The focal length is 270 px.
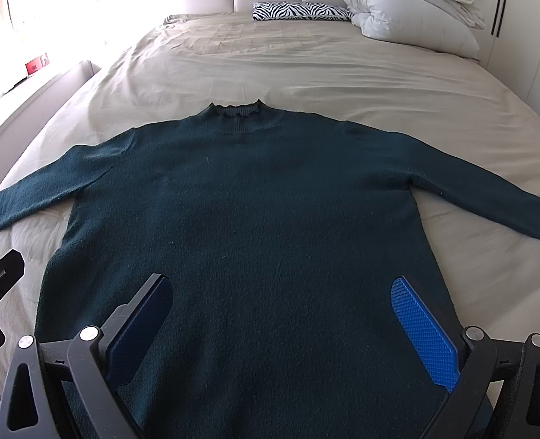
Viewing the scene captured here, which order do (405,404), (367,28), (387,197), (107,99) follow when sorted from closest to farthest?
1. (405,404)
2. (387,197)
3. (107,99)
4. (367,28)

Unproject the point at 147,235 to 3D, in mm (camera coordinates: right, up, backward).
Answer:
(-154, -22, -308)

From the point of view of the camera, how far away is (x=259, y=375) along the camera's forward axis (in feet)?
0.692

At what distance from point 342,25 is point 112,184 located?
4.667ft

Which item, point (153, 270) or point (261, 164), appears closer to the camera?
point (153, 270)

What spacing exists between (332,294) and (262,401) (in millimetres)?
129

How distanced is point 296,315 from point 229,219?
142mm

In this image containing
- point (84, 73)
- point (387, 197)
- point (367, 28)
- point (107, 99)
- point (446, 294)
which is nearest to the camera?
point (446, 294)

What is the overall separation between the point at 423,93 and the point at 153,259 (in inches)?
28.92

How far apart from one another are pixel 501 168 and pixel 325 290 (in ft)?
1.519

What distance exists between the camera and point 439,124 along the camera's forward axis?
47.8cm

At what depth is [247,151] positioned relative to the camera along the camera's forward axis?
41.1cm

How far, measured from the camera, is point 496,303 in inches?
9.04

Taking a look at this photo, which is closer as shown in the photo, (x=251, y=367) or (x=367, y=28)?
(x=251, y=367)

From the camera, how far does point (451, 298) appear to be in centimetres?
24.5

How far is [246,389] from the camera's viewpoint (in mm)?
203

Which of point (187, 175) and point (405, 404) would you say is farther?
point (187, 175)

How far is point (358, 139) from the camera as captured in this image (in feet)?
1.405

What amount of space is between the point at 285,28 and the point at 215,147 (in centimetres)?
104.7

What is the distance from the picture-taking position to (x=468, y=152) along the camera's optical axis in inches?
16.40

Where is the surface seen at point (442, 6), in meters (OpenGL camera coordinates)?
(0.794, 0.971, -0.723)

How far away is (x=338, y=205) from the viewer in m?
0.333

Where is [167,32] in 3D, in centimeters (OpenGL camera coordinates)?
(-58.9, 101.1, -111.2)
